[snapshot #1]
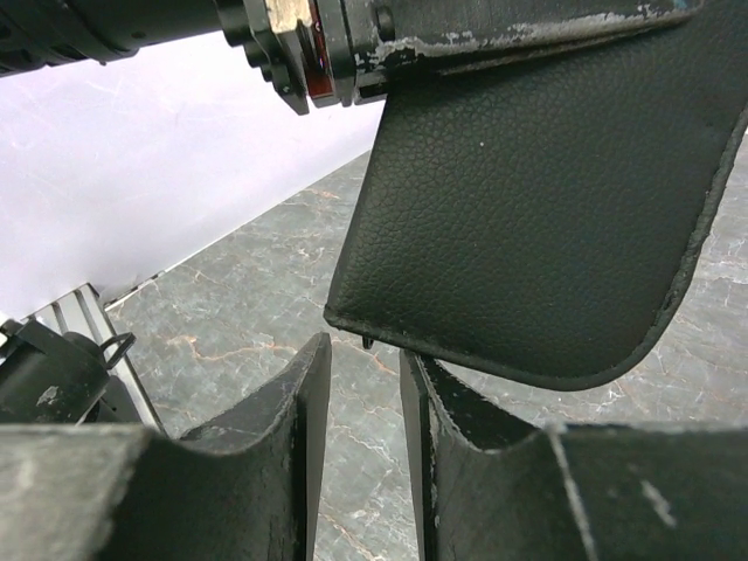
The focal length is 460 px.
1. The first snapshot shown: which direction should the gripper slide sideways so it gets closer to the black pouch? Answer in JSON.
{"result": "right"}
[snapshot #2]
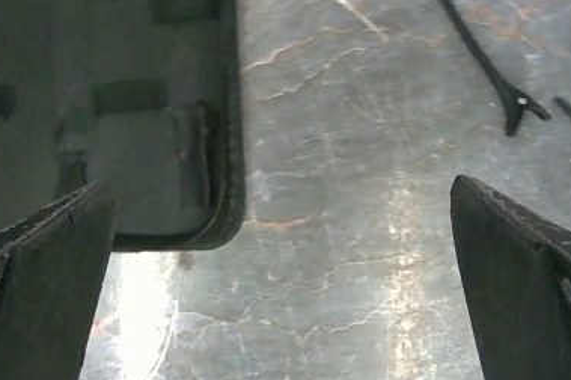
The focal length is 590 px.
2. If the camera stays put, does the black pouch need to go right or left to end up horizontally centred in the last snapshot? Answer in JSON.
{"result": "right"}
